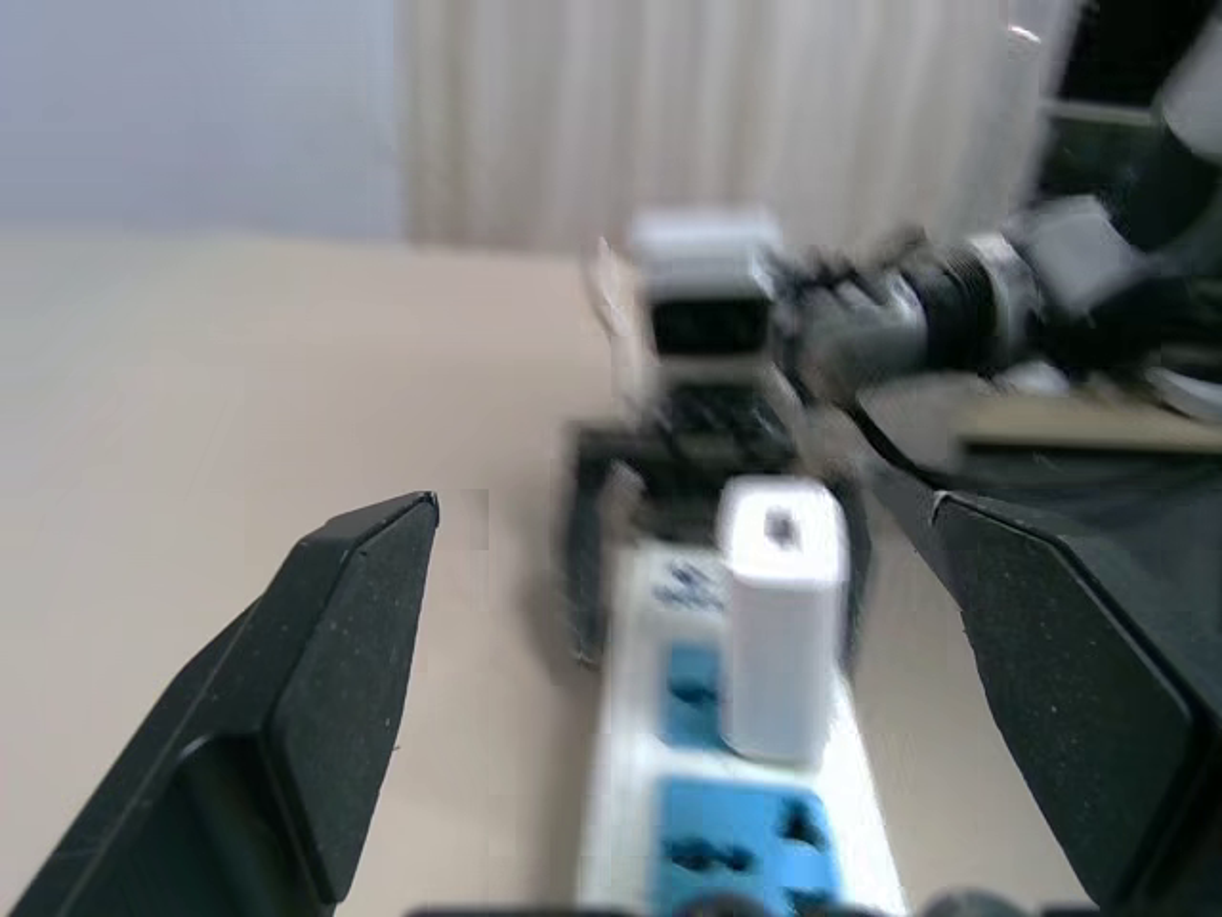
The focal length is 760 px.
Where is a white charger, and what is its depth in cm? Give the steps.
Location: (783, 543)
Opposite edges: (728, 620), (842, 620)
Size in the image = 842 − 728 = 114 px
Actual size ≈ 2.4 cm
Depth = focal length × actual size ÷ size in the image = 760 × 2.4 ÷ 114 = 16.0 cm
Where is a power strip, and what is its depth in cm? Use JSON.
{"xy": [690, 820], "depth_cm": 15.5}
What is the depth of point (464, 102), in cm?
123.8
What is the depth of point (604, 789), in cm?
16.2
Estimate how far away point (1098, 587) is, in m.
0.072
